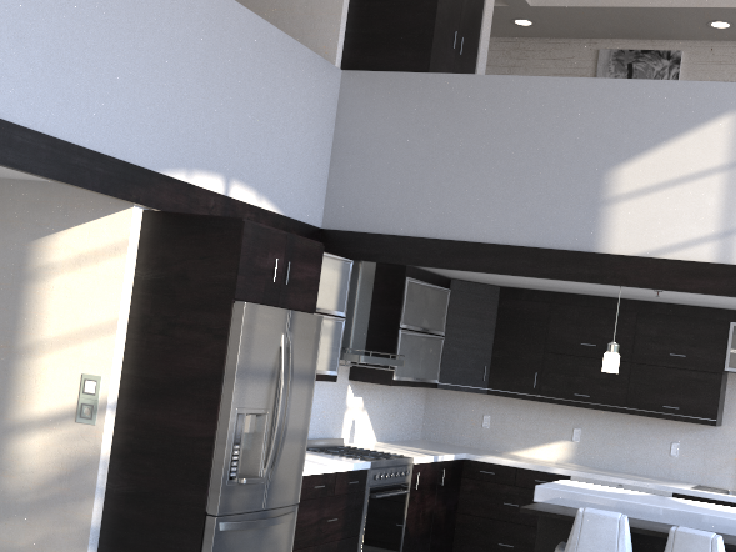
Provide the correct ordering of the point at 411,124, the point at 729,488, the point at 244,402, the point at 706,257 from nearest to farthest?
1. the point at 244,402
2. the point at 706,257
3. the point at 411,124
4. the point at 729,488

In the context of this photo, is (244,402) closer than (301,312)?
Yes

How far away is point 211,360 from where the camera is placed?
5.68 m

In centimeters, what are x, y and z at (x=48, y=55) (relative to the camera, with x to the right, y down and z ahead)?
(-144, -99, 524)

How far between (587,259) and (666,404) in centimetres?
220

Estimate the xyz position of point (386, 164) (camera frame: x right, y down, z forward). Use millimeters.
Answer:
(131, -750, 7544)

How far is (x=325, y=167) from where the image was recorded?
768cm

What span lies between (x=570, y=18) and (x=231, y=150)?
400cm

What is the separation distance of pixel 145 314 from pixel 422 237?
2153mm

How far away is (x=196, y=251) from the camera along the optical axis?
19.0ft

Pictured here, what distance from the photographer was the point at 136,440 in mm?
5817

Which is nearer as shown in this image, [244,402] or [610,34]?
[244,402]

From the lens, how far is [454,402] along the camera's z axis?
31.5 feet

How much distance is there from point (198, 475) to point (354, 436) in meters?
2.96

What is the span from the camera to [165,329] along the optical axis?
5819 mm

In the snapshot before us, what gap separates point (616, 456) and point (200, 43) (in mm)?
4840

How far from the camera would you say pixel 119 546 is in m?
5.79

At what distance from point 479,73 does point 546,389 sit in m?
2.58

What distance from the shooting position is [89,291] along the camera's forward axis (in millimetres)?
5953

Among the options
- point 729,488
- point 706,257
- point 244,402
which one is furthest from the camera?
point 729,488

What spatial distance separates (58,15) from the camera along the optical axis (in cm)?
528

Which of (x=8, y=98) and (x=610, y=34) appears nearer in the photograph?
(x=8, y=98)

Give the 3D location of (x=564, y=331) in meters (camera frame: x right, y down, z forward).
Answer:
(1.59, 0.45, 8.91)
